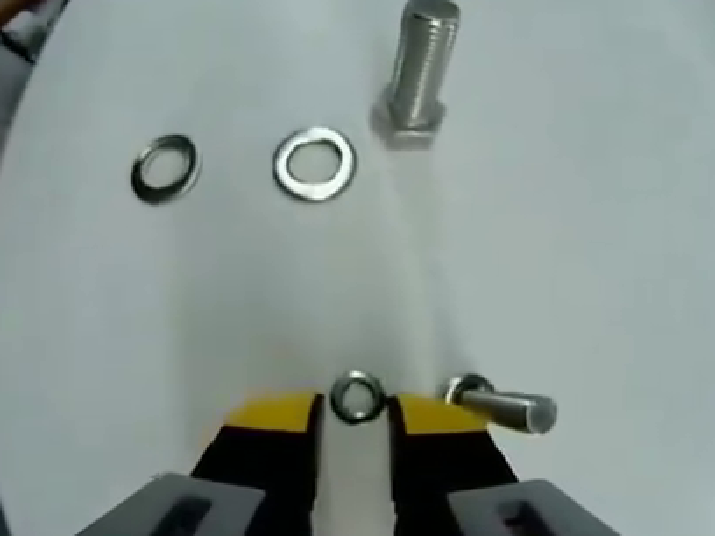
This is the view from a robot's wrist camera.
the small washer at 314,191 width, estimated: 1.4 inches
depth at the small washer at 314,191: 5.9 inches
